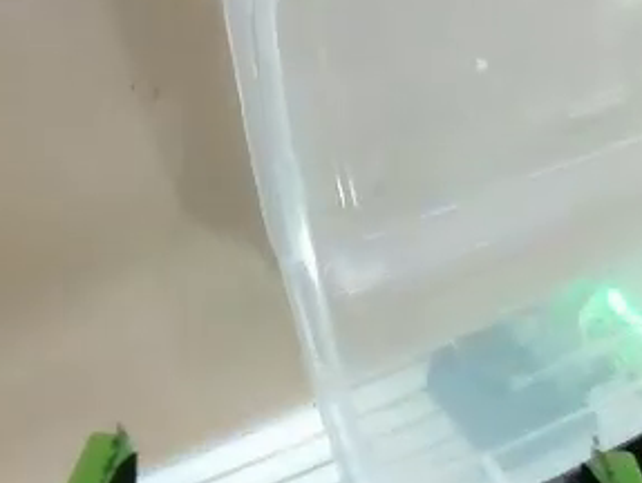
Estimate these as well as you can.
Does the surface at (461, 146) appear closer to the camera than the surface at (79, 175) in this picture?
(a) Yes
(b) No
(b) No
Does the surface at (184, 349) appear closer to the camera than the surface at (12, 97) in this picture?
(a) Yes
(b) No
(b) No
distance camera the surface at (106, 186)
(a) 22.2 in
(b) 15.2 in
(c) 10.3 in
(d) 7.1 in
(c) 10.3 in
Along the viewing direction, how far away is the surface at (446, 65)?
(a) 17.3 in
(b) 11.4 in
(b) 11.4 in
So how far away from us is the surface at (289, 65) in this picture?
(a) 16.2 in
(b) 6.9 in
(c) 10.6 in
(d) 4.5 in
(c) 10.6 in
